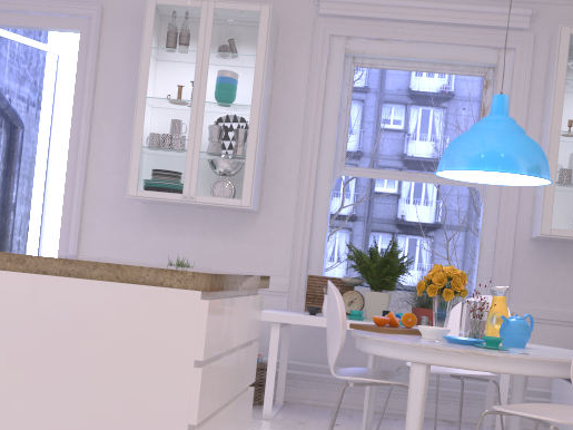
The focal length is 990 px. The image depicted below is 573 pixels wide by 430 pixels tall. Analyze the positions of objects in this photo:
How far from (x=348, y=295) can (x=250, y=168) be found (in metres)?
1.02

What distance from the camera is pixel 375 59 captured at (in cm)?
680

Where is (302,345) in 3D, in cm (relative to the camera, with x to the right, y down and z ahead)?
(10, 88, 659)

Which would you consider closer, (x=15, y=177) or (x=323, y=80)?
(x=323, y=80)

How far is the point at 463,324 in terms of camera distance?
4.59 meters

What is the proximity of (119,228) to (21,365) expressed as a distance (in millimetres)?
4406

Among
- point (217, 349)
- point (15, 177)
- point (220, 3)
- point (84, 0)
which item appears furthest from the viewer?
point (15, 177)

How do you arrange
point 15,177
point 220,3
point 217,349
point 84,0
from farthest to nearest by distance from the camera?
point 15,177 → point 84,0 → point 220,3 → point 217,349

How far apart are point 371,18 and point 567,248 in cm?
201

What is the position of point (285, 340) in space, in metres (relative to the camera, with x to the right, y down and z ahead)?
(-0.01, 0.80, 6.28)

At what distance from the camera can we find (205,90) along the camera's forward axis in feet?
20.9

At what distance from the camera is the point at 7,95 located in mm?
7519

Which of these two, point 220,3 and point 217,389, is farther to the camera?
point 220,3

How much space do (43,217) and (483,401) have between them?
373 cm

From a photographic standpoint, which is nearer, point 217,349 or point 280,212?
point 217,349

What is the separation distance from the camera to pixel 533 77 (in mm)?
6551

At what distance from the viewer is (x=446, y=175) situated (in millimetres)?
4993

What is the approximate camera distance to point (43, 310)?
7.90ft

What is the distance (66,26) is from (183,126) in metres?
1.29

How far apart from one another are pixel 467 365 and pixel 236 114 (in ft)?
9.69

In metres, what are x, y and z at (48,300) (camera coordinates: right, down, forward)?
(-0.58, 0.21, 2.41)

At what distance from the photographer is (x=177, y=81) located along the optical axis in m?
6.39

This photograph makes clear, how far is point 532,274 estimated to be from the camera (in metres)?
6.47
